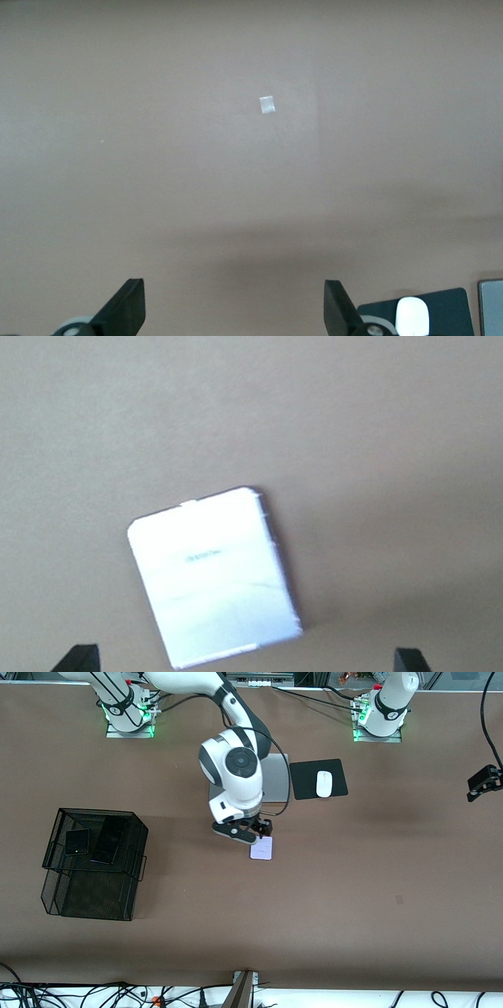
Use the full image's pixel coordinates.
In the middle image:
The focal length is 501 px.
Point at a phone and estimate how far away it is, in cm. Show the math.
Location: (215, 575)
Edge pixels: (189, 500), (238, 653)
Size in pixels = √((238 - 189)² + (653 - 500)²) = 161 px
True size ≈ 9.1 cm
Distance = focal length · true size / size in pixels = 501 · 9.1 / 161 = 28.3 cm
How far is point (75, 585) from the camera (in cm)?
29.1
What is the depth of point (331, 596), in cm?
28.4
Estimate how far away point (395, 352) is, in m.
0.28
